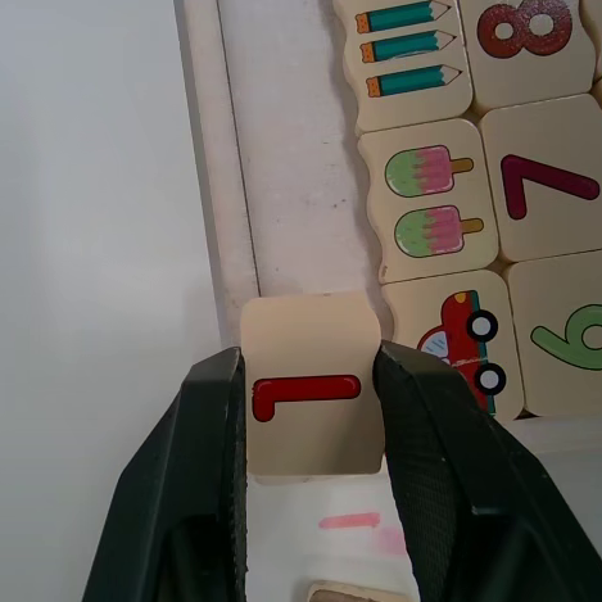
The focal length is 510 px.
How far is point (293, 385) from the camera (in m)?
0.096
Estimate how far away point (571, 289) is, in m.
0.114
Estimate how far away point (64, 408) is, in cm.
12.8
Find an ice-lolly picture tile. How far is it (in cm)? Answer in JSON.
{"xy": [557, 199], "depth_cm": 11.5}
